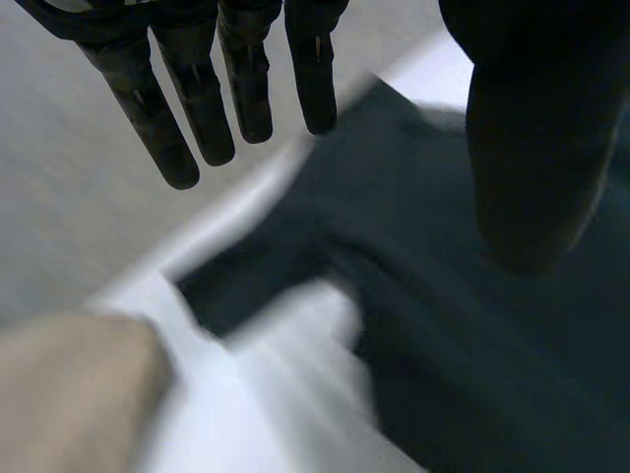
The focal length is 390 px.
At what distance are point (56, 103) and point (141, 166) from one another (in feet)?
0.486

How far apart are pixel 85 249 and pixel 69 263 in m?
0.035

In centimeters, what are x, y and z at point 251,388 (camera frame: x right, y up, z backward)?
(-5.7, -13.1, -33.8)

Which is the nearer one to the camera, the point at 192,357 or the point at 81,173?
the point at 192,357

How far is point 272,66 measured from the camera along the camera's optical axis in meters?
0.738

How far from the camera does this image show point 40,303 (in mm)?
648

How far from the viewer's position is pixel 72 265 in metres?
0.662

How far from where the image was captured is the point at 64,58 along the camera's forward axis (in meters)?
0.579

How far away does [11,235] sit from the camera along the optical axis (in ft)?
1.999

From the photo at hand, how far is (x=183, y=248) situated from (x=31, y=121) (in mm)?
302

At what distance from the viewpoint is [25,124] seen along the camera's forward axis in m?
0.581

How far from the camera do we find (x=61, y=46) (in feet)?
1.881

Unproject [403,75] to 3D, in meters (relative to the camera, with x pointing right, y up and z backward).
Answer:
(0.199, 0.375, -0.879)

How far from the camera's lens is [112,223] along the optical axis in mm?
670

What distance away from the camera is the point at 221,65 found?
0.690 metres

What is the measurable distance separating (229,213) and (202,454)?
48.8 cm

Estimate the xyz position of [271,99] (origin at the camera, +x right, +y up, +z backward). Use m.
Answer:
(-0.087, 0.274, -0.752)

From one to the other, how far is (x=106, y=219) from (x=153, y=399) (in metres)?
0.411

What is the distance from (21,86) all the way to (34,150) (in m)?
0.092

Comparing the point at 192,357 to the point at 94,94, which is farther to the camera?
the point at 94,94
